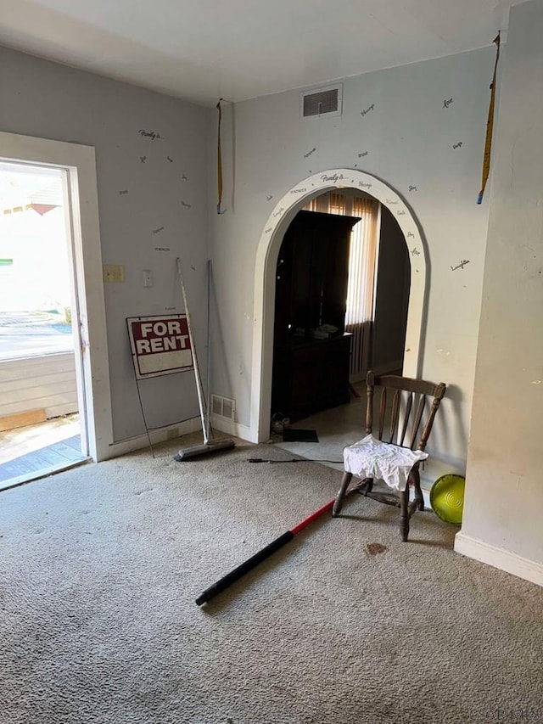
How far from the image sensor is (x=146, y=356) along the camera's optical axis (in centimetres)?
371

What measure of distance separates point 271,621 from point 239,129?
3234 mm

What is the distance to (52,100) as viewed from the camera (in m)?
2.96

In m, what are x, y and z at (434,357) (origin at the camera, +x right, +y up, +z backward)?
(0.96, 0.02, -2.94)

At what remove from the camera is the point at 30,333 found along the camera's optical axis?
15.3ft

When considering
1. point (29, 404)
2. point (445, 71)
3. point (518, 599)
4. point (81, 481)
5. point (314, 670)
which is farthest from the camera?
point (29, 404)

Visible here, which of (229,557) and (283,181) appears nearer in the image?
(229,557)

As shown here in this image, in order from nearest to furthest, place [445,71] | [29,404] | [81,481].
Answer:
[445,71]
[81,481]
[29,404]

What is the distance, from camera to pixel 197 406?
13.7 feet

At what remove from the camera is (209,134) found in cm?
385

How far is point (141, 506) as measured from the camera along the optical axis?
2939 mm

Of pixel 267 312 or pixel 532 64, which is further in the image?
pixel 267 312

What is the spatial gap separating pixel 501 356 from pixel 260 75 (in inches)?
87.8

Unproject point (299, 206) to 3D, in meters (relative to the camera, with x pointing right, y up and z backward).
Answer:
(0.19, 1.09, -3.50)

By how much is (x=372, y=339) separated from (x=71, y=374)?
338cm

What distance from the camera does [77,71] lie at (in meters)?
3.04

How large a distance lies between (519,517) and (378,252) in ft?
13.2

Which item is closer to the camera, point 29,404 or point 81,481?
point 81,481

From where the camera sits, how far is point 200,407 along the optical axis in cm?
381

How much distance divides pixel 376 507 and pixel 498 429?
967 millimetres

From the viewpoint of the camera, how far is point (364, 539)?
2.65m

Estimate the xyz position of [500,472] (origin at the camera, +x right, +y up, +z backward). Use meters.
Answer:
(1.07, -0.52, -2.35)

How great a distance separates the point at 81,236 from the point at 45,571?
6.57 ft
